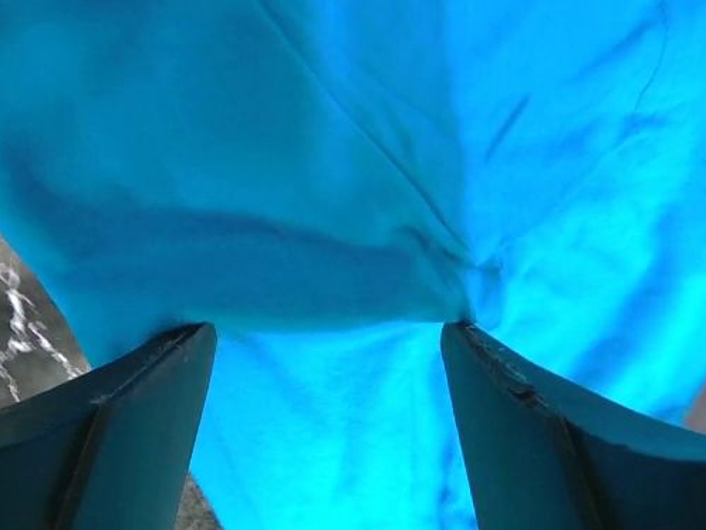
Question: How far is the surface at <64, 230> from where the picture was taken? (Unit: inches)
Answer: 5

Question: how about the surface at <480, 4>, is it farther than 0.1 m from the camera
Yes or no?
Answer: yes

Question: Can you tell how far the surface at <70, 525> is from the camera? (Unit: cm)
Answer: 7

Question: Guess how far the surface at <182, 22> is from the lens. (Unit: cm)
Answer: 11

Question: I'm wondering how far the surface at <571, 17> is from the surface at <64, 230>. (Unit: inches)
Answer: 5

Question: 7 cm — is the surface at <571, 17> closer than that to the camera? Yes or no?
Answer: no

